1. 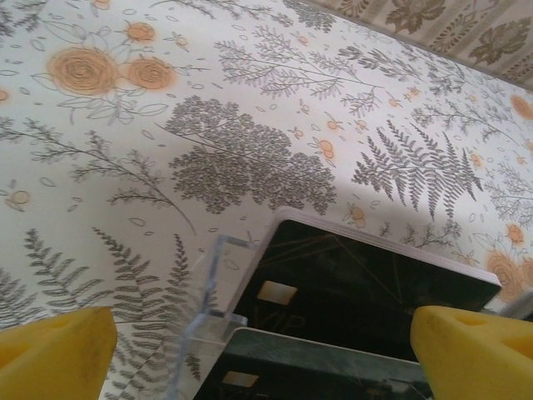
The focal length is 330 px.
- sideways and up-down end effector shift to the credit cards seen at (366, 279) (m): 0.029 right / 0.005 up
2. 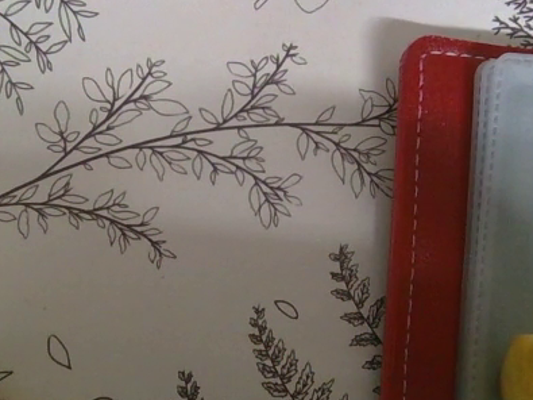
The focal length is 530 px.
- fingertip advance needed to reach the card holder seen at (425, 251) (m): 0.010
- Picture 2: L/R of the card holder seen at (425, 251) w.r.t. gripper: right
